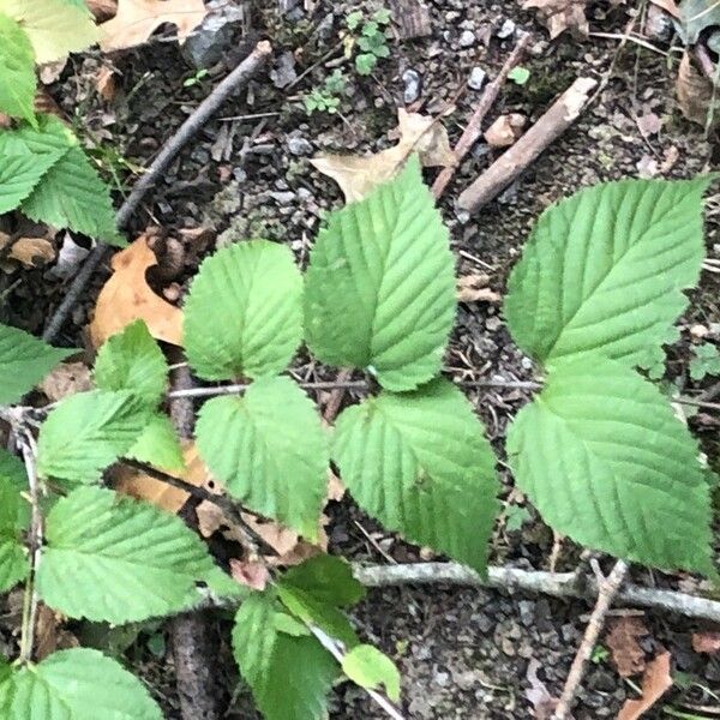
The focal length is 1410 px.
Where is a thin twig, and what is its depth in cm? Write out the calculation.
Location: (157, 173)
Edges: (42, 336), (263, 41)
Size in pixels = sqrt((263 - 42)**2 + (336 - 41)**2) = 369 px
True size ~ 14.3 cm
Depth = focal length * true size / size in pixels = 1410 * 14.3 / 369 = 54.6 cm
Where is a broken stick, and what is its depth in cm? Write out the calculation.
Location: (528, 147)
Edges: (462, 209), (595, 81)
Size in pixels = sqrt((595 - 462)**2 + (209 - 81)**2) = 185 px
True size ~ 6.9 cm
Depth = focal length * true size / size in pixels = 1410 * 6.9 / 185 = 52.6 cm
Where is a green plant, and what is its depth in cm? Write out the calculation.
Location: (367, 39)
Edges: (364, 75), (370, 15)
Size in pixels = sqrt((370 - 364)**2 + (75 - 15)**2) = 60 px
True size ~ 2.3 cm
Depth = focal length * true size / size in pixels = 1410 * 2.3 / 60 = 54.0 cm
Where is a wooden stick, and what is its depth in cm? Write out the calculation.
Location: (480, 117)
Edges: (435, 196), (527, 34)
Size in pixels = sqrt((527 - 435)**2 + (196 - 34)**2) = 186 px
True size ~ 7.1 cm
Depth = focal length * true size / size in pixels = 1410 * 7.1 / 186 = 53.8 cm
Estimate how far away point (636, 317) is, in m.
0.379
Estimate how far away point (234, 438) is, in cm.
39.7
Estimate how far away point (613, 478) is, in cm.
37.2
